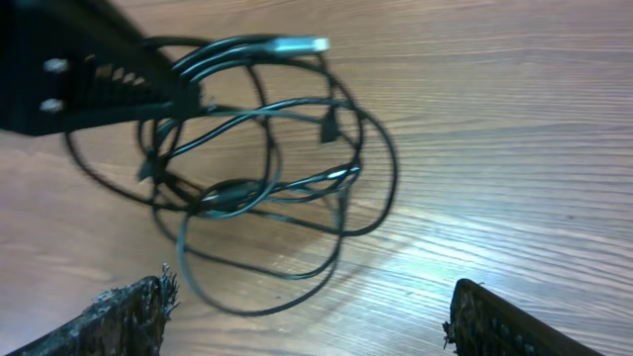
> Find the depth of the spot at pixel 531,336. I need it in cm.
Approximately 6.3 centimetres.
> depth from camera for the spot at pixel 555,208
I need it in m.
Looks like 0.317 metres.
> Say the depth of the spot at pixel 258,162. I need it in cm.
The depth is 45.0 centimetres.
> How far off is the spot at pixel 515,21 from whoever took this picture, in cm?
Close to 40.8 centimetres.
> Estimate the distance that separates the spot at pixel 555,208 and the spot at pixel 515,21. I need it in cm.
About 24.9 centimetres apart.
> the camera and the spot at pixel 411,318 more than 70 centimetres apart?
no
